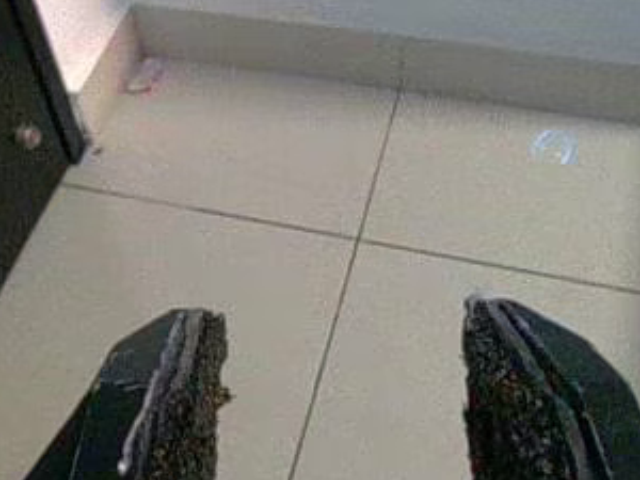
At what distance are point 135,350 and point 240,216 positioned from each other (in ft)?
3.04

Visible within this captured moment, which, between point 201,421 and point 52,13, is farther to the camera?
point 52,13

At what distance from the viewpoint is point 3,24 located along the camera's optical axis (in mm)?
862

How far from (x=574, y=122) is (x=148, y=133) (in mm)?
532

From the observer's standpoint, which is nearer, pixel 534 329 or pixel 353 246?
pixel 534 329

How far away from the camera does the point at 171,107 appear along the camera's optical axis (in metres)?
1.12

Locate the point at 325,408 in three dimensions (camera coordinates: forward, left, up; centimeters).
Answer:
(88.3, -0.4, -17.0)

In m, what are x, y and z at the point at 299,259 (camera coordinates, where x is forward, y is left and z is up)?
(0.985, 0.024, -0.022)

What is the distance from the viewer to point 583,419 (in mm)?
81

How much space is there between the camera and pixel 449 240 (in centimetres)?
100.2

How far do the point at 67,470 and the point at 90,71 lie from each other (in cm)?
103.1

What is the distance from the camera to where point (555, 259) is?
3.234ft

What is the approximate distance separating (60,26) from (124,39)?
146mm

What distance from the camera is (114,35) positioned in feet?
3.56

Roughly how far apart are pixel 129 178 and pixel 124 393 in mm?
998

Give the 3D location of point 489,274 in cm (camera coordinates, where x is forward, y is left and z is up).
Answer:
(97.5, -18.4, -3.7)

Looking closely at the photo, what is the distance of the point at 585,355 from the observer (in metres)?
0.09

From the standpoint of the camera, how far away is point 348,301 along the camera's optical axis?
954mm

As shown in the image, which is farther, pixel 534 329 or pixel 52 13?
pixel 52 13

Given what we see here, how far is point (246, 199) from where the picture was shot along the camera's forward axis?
1034 millimetres

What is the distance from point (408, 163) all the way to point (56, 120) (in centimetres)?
42.4
